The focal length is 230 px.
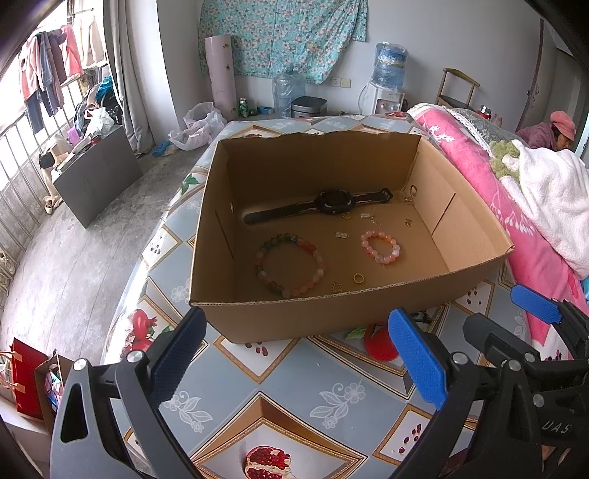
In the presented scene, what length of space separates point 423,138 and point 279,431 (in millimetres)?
411

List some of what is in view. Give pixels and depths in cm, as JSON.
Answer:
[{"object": "cardboard box", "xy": [331, 316], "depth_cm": 16.9}, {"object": "worktop", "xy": [294, 397], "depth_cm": 18.5}]

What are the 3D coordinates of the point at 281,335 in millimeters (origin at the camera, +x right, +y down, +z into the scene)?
(-12, 80, 200)

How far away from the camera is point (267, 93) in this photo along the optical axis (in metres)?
1.652

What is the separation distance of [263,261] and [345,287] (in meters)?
0.102

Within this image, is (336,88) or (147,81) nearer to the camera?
(147,81)

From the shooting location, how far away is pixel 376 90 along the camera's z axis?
1527 millimetres

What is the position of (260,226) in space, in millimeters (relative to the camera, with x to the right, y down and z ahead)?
(-47, -30, 309)

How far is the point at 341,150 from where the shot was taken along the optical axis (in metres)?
0.287

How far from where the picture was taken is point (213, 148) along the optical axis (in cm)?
46.3

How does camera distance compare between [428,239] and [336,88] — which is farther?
[336,88]

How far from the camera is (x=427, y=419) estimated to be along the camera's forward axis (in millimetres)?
157

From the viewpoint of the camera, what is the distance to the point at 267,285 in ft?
0.841

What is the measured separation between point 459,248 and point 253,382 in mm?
291

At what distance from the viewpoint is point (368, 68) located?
1.471 meters

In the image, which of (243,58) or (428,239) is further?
(243,58)

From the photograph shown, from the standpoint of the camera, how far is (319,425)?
0.167 meters

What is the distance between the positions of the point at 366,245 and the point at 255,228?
151 millimetres
